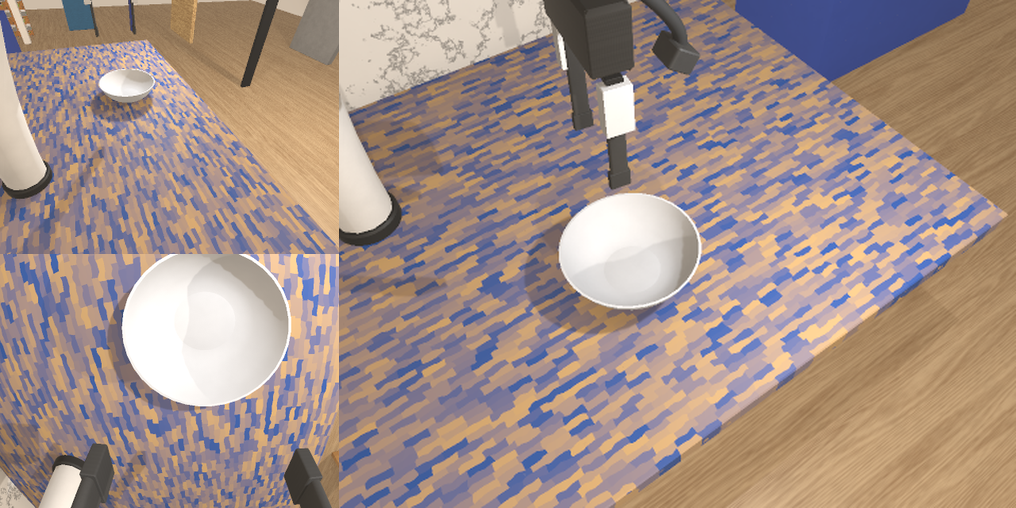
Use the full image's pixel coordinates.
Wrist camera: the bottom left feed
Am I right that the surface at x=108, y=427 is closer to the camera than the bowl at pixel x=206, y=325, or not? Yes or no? No.
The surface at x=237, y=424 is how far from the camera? Depth: 0.355 m.
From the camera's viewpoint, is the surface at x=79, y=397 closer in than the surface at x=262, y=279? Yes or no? No.
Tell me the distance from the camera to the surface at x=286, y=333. Estimated at 0.227 m.
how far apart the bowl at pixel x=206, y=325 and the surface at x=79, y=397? approx 0.216 m
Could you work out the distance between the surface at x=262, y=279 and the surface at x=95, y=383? I get 0.259 m.
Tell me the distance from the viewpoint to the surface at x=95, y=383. That's 0.329 m.
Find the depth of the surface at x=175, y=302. Depth: 0.265 m.
